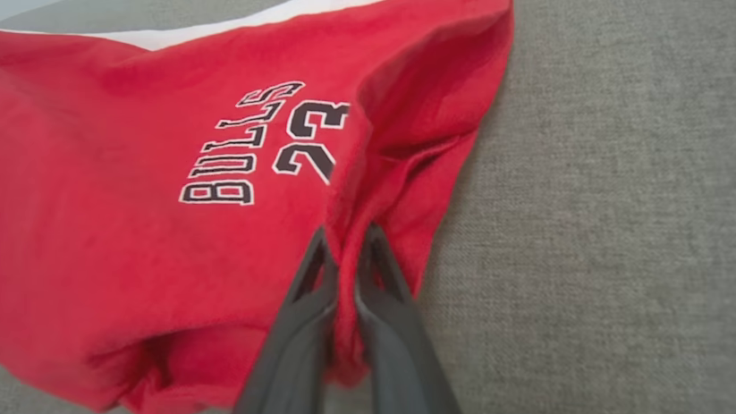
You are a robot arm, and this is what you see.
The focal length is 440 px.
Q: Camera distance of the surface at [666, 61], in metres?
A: about 0.125m
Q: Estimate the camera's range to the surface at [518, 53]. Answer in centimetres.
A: about 13.9cm
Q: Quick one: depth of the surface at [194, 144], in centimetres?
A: about 14.5cm
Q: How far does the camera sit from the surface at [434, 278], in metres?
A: about 0.106m
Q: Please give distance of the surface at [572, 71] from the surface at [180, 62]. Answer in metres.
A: about 0.144m
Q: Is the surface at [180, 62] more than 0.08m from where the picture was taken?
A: yes
